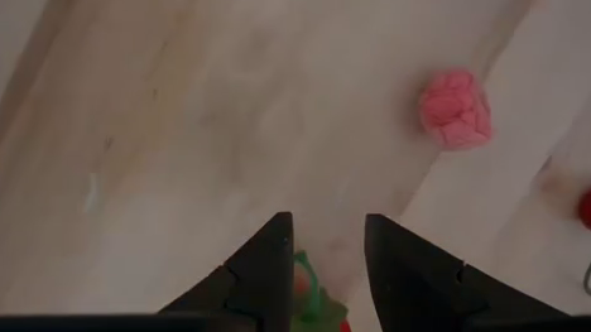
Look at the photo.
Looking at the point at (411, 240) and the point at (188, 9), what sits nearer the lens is the point at (411, 240).
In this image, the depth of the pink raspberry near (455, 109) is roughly 14.4 cm.
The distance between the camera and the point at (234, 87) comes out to 14.2 cm.
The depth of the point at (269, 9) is 13.9 cm.
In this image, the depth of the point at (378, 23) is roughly 14.9 cm.
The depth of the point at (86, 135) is 13.4 cm.
